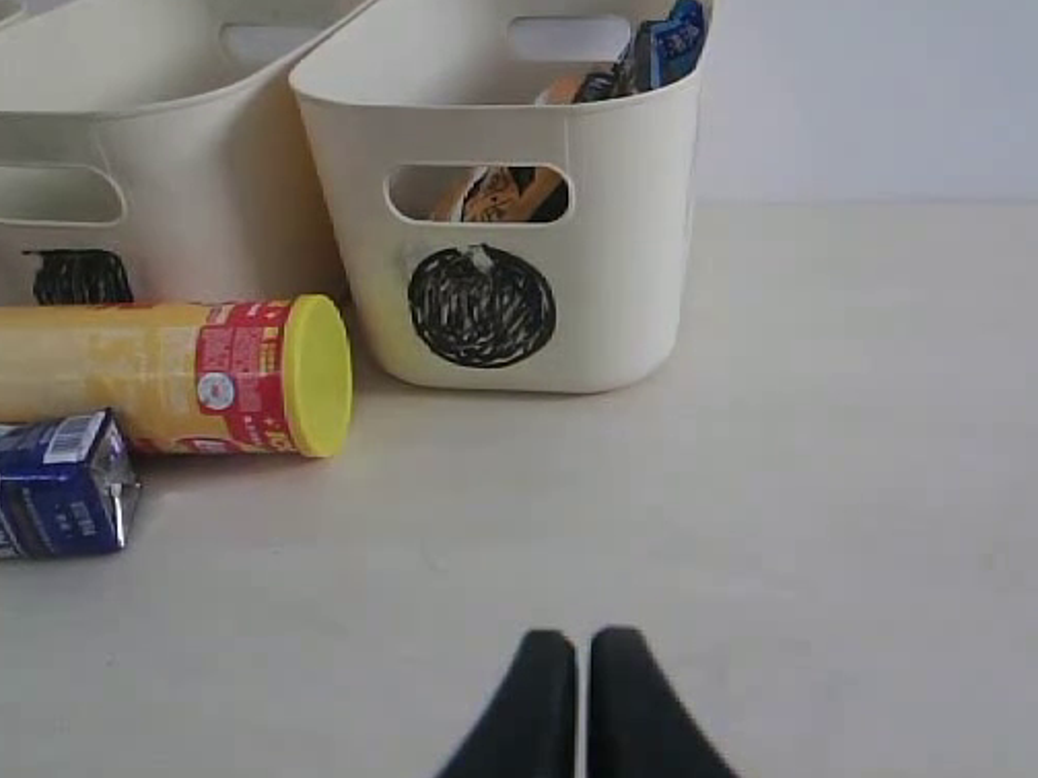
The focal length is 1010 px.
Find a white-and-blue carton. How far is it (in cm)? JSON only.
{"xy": [31, 490], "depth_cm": 38.3}
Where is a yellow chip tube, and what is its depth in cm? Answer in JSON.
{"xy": [145, 373], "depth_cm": 42.1}
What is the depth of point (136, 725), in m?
0.339
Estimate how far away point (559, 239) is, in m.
0.430
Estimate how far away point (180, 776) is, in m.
0.321
